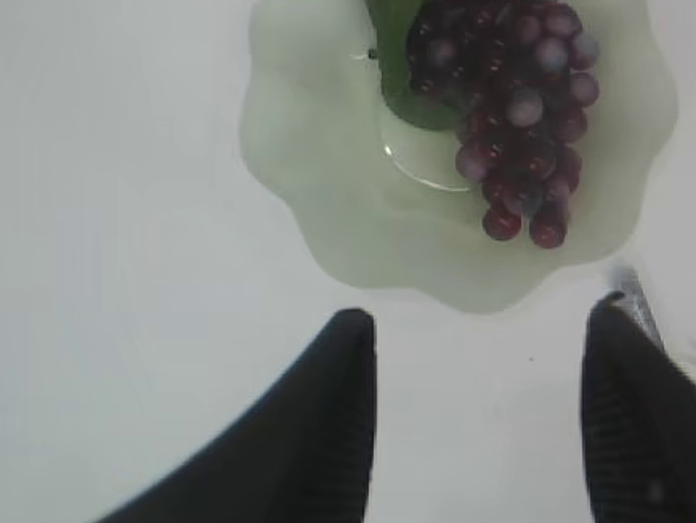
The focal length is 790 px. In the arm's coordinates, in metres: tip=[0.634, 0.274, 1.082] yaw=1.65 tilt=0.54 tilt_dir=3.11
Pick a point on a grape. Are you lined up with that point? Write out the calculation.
Grape: pixel (505, 87)
Spot straight below the gripper: (432, 310)
Offset right in the picture: about 0.032 m
Offset up in the picture: about 0.107 m
Picture right, in the arm's axes = (cos(yaw), sin(yaw)) = (cos(1.65), sin(1.65)) = (-0.079, 0.997)
Picture up, in the arm's axes = (-sin(yaw), cos(yaw)) = (-0.997, -0.079)
Move = offset right * picture right + offset up * picture up = 0.032 * (-0.079, 0.997) + 0.107 * (-0.997, -0.079) = (-0.109, 0.023) m
Target = tip + move = (0.634, 0.274) + (-0.109, 0.023) = (0.525, 0.297) m
Distance to move = sqrt((-0.109)^2 + 0.023^2) = 0.111 m
Lined up (within 0.02 m)? 0.111 >= 0.02, so no
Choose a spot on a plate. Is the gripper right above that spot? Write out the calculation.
Plate: pixel (313, 167)
Spot straight below the gripper: (432, 310)
Offset right in the picture: about -0.063 m
Offset up in the picture: about 0.073 m
Picture right, in the arm's axes = (cos(yaw), sin(yaw)) = (cos(1.65), sin(1.65)) = (-0.079, 0.997)
Picture up, in the arm's axes = (-sin(yaw), cos(yaw)) = (-0.997, -0.079)
Move = offset right * picture right + offset up * picture up = -0.063 * (-0.079, 0.997) + 0.073 * (-0.997, -0.079) = (-0.068, -0.069) m
Target = tip + move = (0.634, 0.274) + (-0.068, -0.069) = (0.566, 0.205) m
Distance to move = sqrt((-0.068)^2 + (-0.069)^2) = 0.097 m
Lined up (within 0.02 m)? 0.097 >= 0.02, so no
